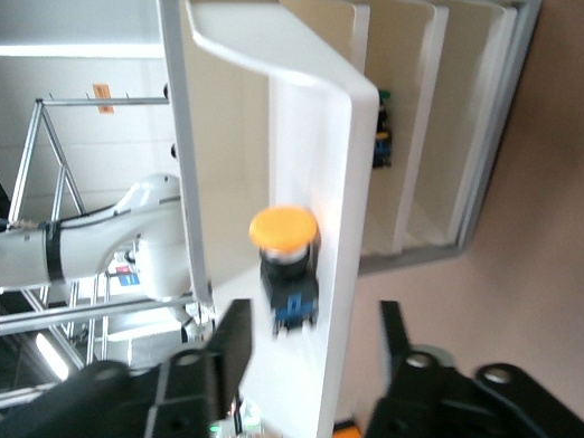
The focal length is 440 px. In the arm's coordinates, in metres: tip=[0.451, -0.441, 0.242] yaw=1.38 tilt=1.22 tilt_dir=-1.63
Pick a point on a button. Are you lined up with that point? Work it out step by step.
Button: at (282, 249)
Where the gripper would land if lowered straight down: right of the picture
Gap right in the picture ≈ -0.086 m
Gap up in the picture ≈ 0.003 m
Picture right, in the arm's axes = (cos(yaw), sin(yaw)) = (cos(1.38), sin(1.38)) = (0.190, 0.982)
Picture up, in the arm's axes = (-sin(yaw), cos(yaw)) = (-0.982, 0.190)
Move = gap right × picture right + gap up × picture up = -0.086 × (0.190, 0.982) + 0.003 × (-0.982, 0.190) = (-0.019, -0.084) m
Target = tip + move = (0.451, -0.441) + (-0.019, -0.084) = (0.432, -0.525) m
Length of the move = √((-0.019)² + (-0.084)²) = 0.086 m
Lined up (within 0.02 m)? 0.086 ≥ 0.02, so no
